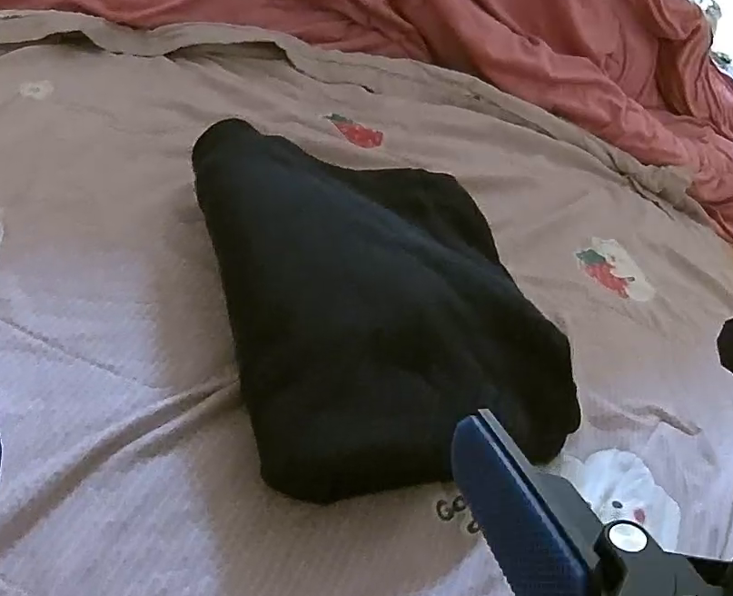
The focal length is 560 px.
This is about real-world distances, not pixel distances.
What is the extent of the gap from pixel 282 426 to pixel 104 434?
80mm

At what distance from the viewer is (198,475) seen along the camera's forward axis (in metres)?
0.236

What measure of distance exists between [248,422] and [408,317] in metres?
0.094

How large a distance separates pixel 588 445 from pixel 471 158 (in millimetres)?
351

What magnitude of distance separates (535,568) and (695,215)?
0.867m

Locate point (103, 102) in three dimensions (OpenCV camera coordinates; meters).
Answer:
(-0.234, -0.180, 0.446)

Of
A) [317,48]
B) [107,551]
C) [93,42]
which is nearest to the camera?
[107,551]

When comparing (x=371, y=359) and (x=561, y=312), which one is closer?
(x=371, y=359)

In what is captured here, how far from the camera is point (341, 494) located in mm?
251

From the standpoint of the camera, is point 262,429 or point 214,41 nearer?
point 262,429

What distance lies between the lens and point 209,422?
0.260 meters

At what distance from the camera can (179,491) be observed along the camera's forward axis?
227 mm

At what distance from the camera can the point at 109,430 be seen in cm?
22.7

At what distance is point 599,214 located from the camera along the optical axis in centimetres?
61.6

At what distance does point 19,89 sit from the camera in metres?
0.417

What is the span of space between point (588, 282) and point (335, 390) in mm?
343

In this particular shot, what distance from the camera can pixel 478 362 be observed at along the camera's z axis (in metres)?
0.293

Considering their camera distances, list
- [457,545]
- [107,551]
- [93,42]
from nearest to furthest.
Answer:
1. [107,551]
2. [457,545]
3. [93,42]

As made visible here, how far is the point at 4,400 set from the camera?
0.224 metres

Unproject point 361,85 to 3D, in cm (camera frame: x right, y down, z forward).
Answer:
(0.3, -25.3, 64.4)

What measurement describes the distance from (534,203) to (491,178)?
0.054 metres

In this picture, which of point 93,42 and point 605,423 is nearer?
point 605,423

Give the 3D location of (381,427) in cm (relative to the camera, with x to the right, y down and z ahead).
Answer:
(0.8, 5.6, 24.3)
